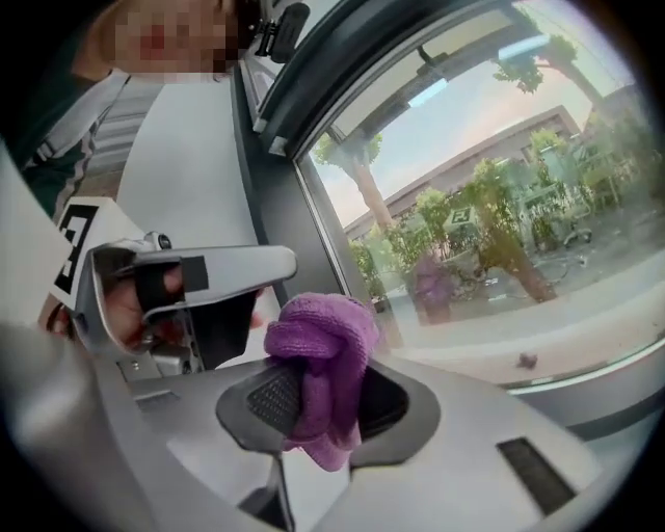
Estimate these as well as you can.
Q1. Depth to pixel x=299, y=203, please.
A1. 0.299 meters

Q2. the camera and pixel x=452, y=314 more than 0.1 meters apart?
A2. yes

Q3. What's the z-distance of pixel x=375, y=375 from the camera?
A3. 0.071 meters

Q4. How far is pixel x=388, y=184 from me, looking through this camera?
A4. 0.222 meters

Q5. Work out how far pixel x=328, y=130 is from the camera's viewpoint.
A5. 0.248 meters

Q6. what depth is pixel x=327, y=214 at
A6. 0.310 meters

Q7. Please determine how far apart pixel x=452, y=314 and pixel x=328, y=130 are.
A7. 0.396 meters

